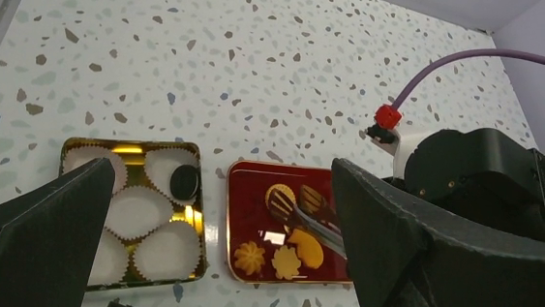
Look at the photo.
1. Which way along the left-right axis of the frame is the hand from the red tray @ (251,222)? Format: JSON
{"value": "left"}
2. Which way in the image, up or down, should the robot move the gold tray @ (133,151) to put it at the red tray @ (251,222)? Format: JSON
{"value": "down"}
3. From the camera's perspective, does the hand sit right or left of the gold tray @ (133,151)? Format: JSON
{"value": "right"}
